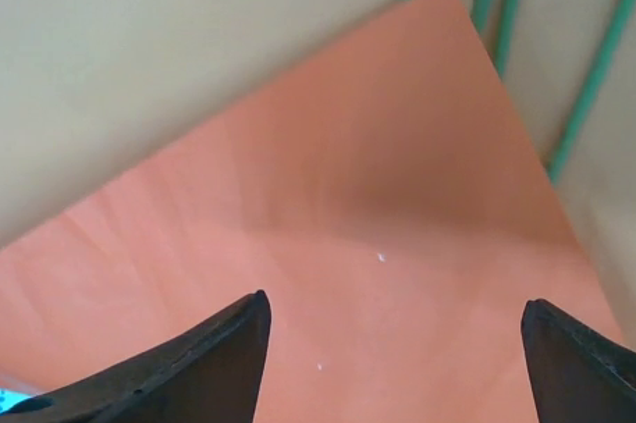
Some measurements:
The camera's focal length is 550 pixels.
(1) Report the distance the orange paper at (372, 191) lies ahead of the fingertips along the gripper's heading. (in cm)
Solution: 5 cm
